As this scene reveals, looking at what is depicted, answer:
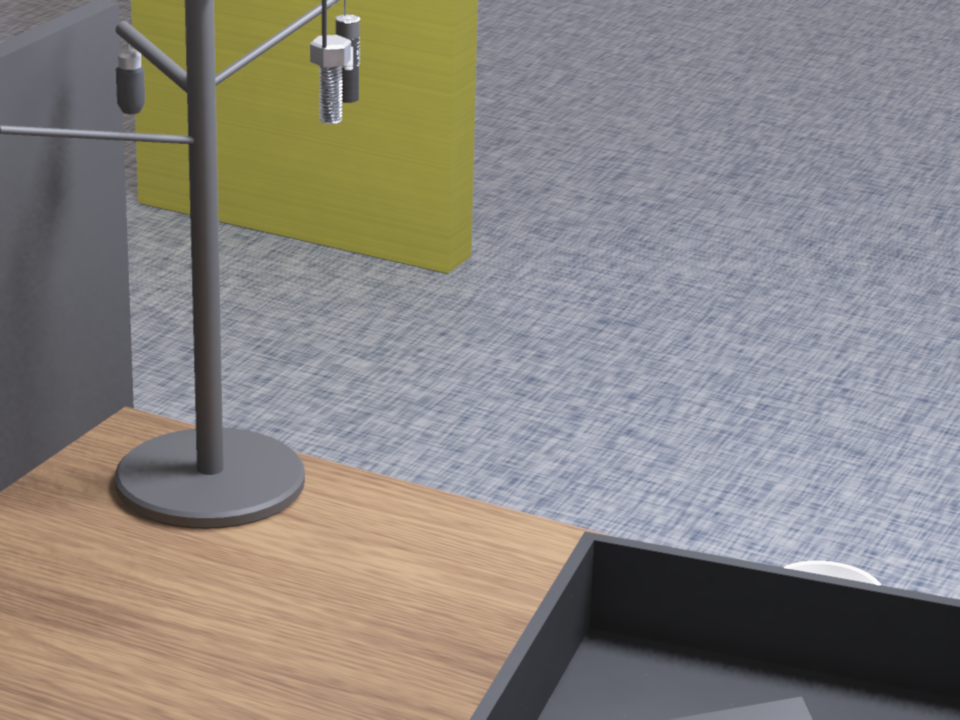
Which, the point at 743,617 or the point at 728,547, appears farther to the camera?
the point at 728,547

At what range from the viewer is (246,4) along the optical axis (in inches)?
159.34

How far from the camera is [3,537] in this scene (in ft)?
6.370

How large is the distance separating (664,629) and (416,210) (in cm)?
227.9

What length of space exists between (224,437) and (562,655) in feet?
1.376

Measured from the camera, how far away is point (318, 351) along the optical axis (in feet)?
12.473

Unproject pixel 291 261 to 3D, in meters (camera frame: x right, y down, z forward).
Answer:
(-0.299, -0.156, 4.100)

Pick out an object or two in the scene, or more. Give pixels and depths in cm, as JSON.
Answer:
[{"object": "bolt", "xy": [330, 74], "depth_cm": 177.6}]

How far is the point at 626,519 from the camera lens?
3363 mm

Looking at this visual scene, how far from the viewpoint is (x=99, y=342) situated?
2.087 metres

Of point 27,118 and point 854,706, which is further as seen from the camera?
point 27,118

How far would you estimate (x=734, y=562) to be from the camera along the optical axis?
1.784 meters

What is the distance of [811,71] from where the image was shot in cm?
499.7

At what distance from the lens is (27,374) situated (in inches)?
78.90

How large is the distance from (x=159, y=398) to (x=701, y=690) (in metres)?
1.983

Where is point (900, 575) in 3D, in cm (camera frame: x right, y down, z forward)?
(52.9, 27.1, 324.9)

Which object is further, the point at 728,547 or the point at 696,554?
the point at 728,547

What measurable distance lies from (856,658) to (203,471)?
541 millimetres
